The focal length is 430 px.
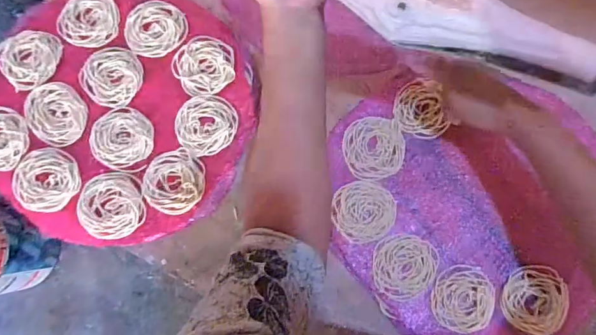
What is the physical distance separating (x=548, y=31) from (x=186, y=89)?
16.05 inches

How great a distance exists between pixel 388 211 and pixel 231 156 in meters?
0.205

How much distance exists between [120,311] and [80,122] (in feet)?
3.628

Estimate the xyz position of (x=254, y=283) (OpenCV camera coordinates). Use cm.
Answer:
(-3.2, 8.9, 32.7)

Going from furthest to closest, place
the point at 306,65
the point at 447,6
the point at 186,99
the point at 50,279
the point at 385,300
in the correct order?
the point at 50,279 → the point at 186,99 → the point at 385,300 → the point at 306,65 → the point at 447,6

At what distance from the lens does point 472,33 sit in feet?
1.022

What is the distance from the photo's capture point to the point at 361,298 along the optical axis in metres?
0.499

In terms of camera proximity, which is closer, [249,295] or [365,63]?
[249,295]

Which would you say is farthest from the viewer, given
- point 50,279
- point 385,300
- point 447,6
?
point 50,279

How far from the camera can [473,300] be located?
1.581 feet

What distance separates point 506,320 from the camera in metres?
0.475

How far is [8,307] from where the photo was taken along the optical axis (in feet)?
4.672

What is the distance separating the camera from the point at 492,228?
0.498 meters

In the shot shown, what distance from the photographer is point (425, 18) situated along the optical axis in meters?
0.319

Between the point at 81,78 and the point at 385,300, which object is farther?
the point at 81,78

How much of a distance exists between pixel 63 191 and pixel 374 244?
377mm

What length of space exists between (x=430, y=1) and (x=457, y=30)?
29 mm

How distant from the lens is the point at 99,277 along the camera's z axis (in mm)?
1453

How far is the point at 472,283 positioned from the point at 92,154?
0.486 meters

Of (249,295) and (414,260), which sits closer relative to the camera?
(249,295)

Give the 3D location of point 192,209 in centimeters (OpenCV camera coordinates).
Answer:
(-12.7, 5.1, 52.7)

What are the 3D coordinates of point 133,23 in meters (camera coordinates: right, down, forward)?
(-0.209, -0.184, 0.567)

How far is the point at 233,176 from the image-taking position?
53.4 cm
